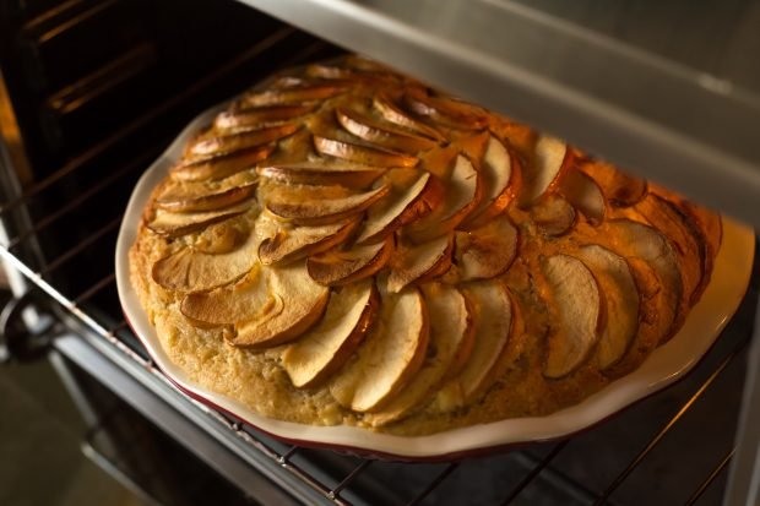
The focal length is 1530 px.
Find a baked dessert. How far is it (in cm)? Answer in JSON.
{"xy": [405, 257], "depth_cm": 65.7}
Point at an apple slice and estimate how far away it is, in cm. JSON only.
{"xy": [439, 352], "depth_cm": 62.9}
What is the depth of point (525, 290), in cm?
64.9
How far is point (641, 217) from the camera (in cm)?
67.5
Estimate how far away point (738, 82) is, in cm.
48.5
